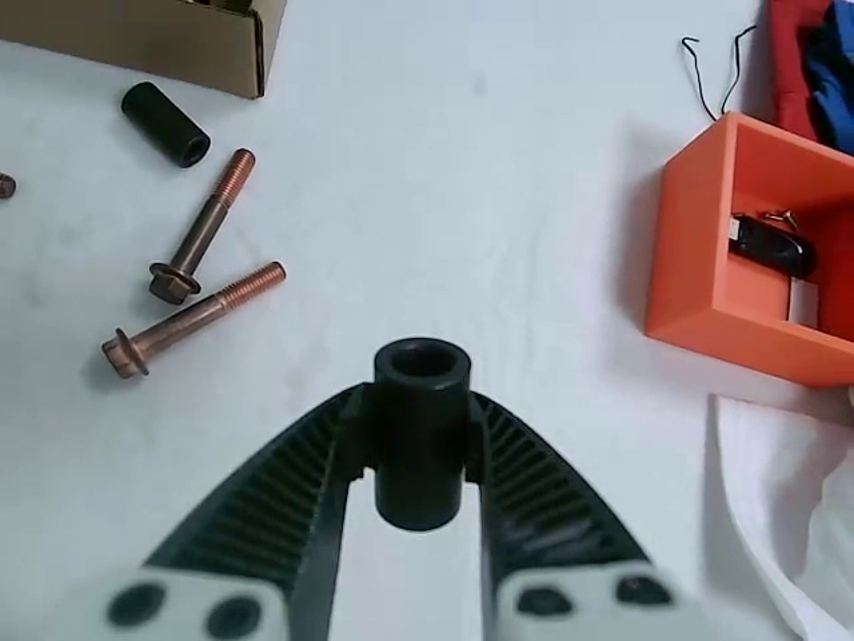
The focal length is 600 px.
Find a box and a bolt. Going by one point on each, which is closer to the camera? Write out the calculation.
Box: pixel (718, 306), depth ≈ 24.9 cm
Bolt: pixel (128, 354), depth ≈ 22.1 cm
Compare the depths: 22.1 < 24.9
Answer: bolt
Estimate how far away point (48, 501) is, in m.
0.216
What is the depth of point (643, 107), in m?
0.331
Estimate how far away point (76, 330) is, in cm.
23.4
